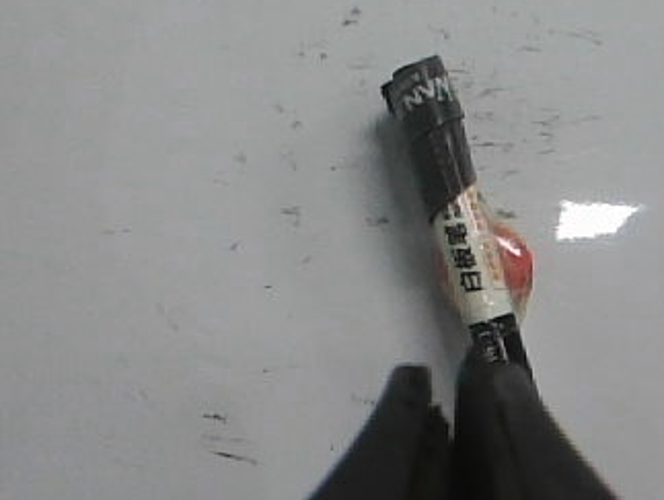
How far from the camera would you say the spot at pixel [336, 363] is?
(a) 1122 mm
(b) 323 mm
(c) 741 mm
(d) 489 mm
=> b
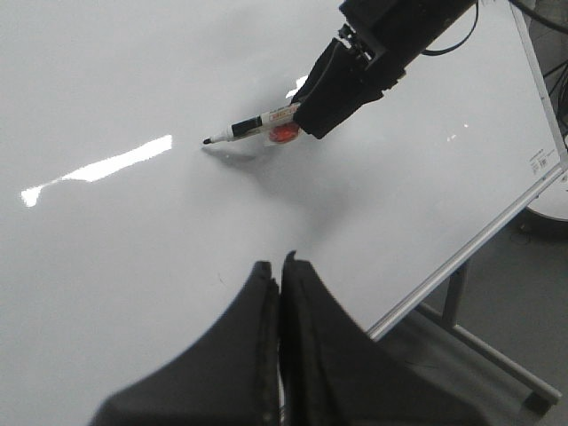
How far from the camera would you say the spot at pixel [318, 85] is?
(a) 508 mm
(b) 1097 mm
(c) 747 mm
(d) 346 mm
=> d
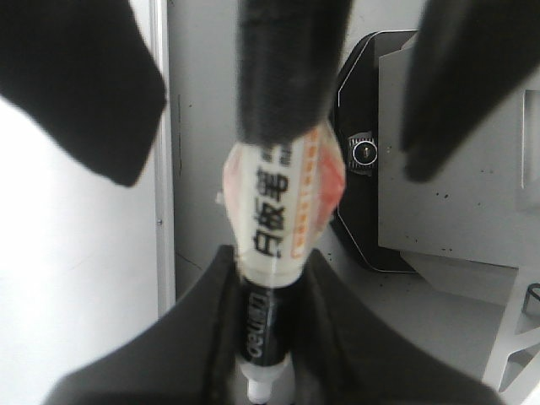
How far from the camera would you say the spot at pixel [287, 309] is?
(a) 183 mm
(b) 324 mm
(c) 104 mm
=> c
